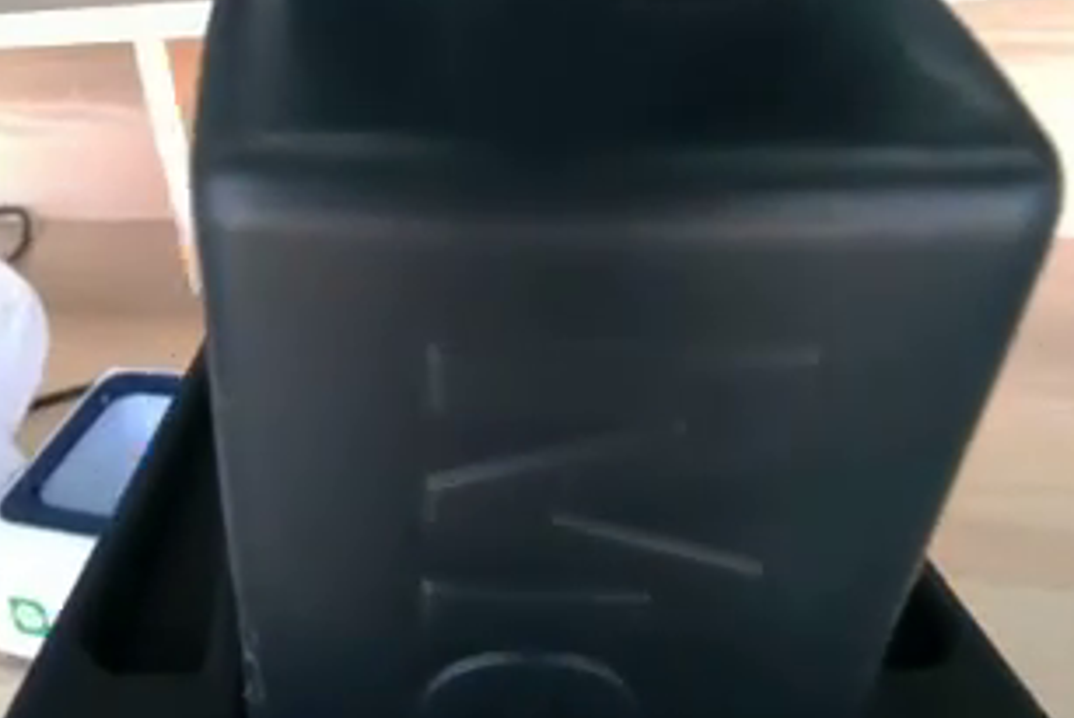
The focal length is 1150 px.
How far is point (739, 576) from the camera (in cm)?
6.1
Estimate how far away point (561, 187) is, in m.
0.05
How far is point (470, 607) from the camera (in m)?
0.06
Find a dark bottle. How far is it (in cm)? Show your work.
Location: (627, 183)
Opposite edges: (208, 304), (1023, 304)
Apparent size = 1023 - 208 = 815 px
Physical size: about 3.7 cm
Depth = focal length * physical size / apparent size = 1150 * 3.7 / 815 = 5.2 cm
